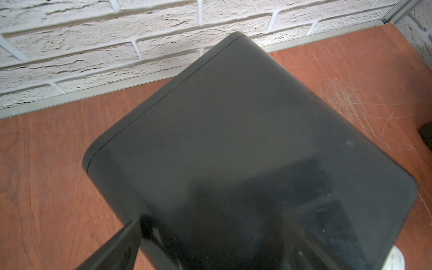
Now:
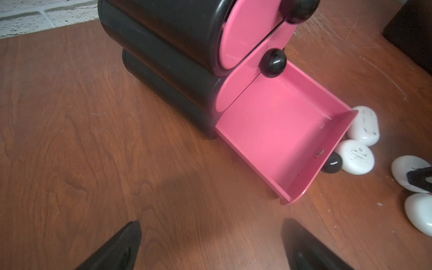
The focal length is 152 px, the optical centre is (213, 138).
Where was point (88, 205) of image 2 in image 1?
out of view
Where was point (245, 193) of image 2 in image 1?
out of view
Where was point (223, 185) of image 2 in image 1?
out of view
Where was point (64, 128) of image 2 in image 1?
[91, 251]
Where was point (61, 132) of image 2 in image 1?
[88, 256]
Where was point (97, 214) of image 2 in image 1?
out of view
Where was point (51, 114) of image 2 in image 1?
[76, 232]
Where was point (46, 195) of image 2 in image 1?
out of view
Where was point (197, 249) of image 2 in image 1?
out of view
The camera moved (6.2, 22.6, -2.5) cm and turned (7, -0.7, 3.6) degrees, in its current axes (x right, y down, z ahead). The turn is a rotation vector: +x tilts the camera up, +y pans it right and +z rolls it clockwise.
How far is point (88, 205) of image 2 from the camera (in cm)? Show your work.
In image 1: out of view, so can't triangulate
Estimated depth ≈ 20.4 cm
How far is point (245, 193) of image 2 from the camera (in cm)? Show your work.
In image 1: out of view, so can't triangulate
Estimated depth ≈ 21.5 cm
